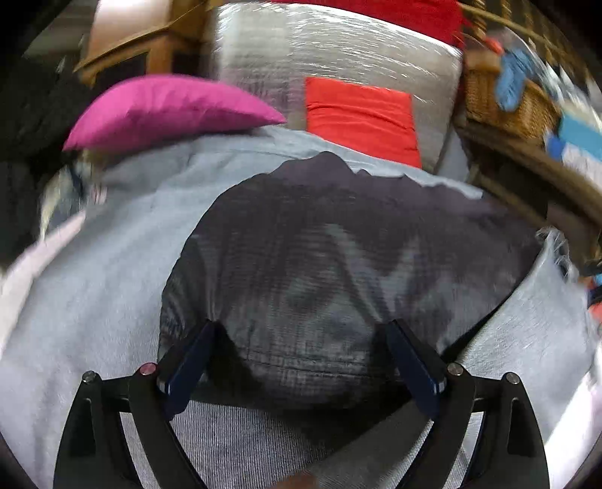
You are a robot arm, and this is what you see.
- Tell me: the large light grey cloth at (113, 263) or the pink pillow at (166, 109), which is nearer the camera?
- the large light grey cloth
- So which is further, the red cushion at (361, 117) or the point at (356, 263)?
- the red cushion at (361, 117)
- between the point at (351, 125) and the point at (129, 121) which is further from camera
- the point at (351, 125)
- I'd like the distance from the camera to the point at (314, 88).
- 64.0 cm
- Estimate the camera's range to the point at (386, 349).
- 10.1 cm
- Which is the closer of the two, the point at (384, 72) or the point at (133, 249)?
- the point at (133, 249)
